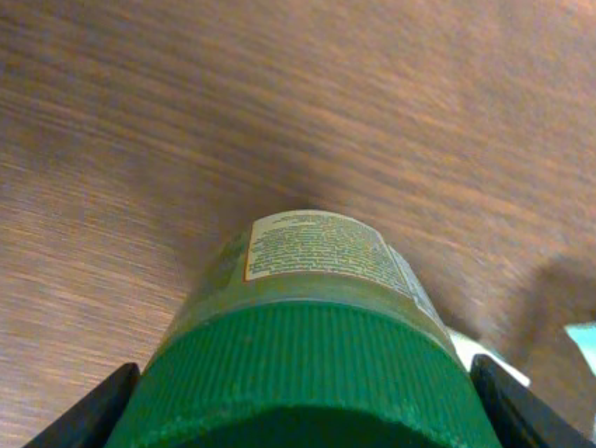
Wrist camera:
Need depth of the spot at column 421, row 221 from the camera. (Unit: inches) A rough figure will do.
7 in.
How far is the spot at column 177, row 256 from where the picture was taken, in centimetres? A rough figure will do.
17 cm.
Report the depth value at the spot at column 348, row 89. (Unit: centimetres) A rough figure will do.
18 cm.
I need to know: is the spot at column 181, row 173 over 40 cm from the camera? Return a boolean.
False
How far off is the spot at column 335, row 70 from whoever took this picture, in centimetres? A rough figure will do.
18 cm.
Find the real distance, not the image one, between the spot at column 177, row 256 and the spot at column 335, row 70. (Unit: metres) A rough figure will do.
0.09 m.
